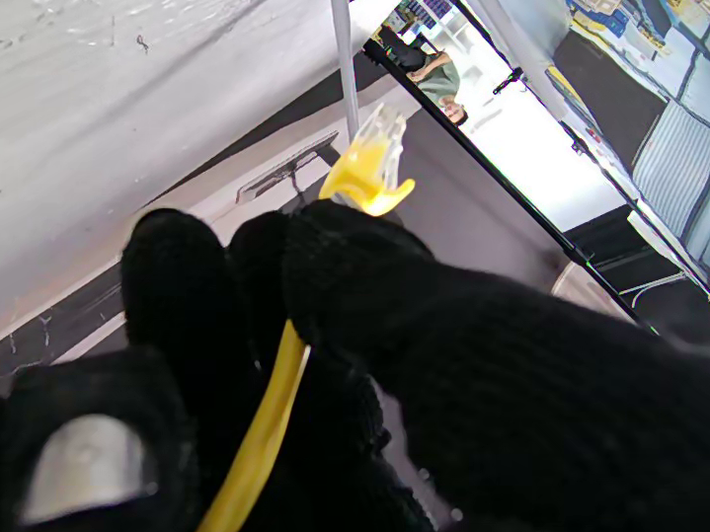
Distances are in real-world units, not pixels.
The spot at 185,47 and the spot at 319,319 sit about 0.311 metres from each other.
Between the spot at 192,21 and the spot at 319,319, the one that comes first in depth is the spot at 319,319.
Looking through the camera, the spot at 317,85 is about 0.905 metres away.
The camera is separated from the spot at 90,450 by 0.059 metres.
